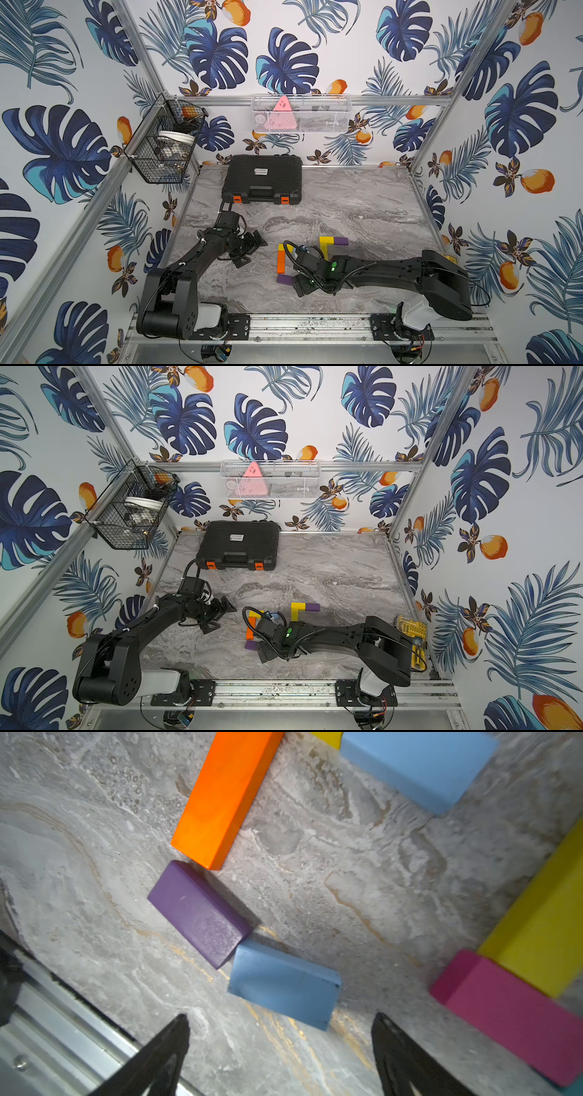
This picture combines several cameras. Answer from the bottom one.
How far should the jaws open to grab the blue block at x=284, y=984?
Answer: approx. 3.1 cm
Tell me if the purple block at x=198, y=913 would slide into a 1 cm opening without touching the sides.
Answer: no
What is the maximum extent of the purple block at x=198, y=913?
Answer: approx. 6.0 cm
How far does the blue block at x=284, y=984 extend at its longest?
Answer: approx. 6.0 cm
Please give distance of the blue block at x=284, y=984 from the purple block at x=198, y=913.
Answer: approx. 6.2 cm
